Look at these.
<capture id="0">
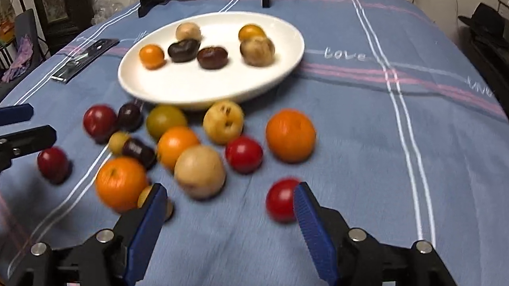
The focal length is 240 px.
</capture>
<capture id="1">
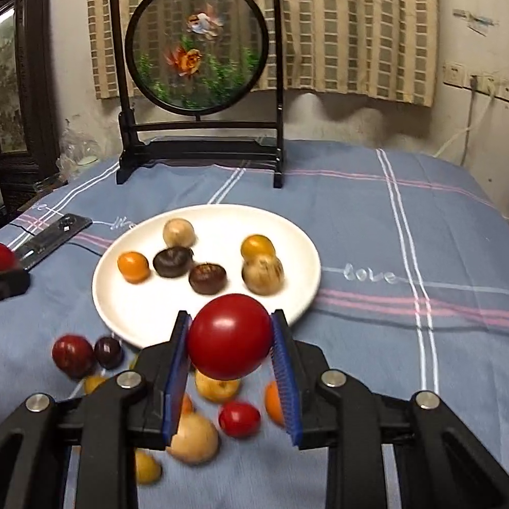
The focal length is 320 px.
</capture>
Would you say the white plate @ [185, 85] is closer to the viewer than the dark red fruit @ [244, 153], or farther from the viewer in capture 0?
Farther.
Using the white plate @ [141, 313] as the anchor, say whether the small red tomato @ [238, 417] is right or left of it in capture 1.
Right.
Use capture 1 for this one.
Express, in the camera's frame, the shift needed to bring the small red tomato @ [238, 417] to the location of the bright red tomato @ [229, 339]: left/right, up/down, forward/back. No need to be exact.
Left: 0 in, up: 4 in, back: 4 in.
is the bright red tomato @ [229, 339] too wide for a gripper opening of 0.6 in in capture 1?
Yes.
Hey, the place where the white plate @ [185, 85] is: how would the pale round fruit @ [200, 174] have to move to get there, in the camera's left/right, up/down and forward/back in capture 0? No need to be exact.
Left: 1 in, up: 3 in, forward: 5 in.
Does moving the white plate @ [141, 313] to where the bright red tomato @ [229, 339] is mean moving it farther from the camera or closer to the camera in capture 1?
Closer.
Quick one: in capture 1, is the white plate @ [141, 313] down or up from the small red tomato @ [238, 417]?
Up.
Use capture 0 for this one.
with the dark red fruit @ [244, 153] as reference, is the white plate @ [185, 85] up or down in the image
Up.
